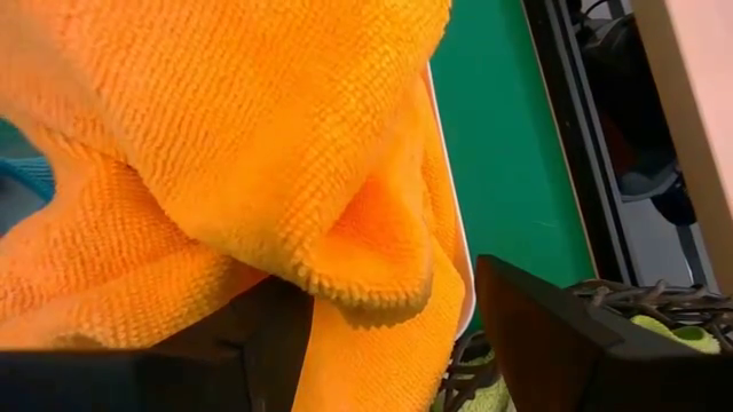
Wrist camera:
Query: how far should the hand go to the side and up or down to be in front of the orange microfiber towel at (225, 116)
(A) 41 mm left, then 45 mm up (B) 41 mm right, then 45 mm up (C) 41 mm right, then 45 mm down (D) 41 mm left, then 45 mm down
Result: A
